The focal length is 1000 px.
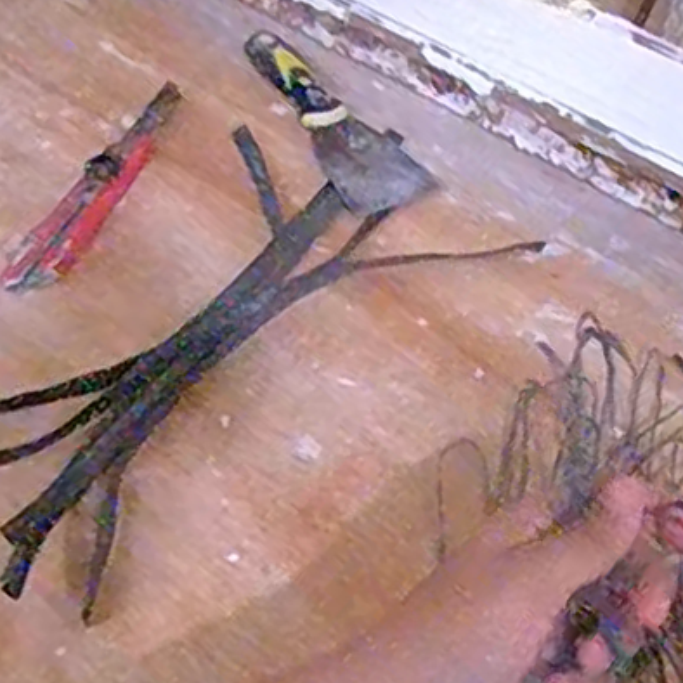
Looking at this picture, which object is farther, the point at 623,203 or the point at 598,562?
the point at 623,203

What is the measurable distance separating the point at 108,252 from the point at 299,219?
0.350 ft

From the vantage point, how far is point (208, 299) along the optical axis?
53.7 cm

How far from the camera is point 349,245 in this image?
570mm

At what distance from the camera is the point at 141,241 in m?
0.567

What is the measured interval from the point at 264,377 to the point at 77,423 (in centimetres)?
9.0

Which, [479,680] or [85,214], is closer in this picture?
[479,680]

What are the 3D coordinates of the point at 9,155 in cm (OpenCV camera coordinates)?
(-19.7, -11.3, 61.6)

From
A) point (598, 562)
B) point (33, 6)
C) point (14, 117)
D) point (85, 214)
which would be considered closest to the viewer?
point (598, 562)

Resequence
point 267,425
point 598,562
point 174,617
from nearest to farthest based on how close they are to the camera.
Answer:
point 598,562
point 174,617
point 267,425

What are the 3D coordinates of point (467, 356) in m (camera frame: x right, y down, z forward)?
(0.066, 0.007, 0.518)

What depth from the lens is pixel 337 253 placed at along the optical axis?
0.569 meters

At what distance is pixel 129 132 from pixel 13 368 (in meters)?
0.195

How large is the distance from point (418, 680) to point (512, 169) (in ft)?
1.181

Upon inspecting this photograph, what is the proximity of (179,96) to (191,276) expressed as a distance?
0.552 ft

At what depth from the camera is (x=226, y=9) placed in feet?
2.390

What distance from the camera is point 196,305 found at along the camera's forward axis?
53.5 cm

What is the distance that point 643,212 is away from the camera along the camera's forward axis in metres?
0.588

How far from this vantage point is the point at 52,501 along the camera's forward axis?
1.463 feet

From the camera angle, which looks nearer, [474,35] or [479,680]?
[479,680]

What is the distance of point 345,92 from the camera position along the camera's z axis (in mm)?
662

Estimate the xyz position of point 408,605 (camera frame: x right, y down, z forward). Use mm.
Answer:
(23, 89, 346)

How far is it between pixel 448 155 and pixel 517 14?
0.366 feet
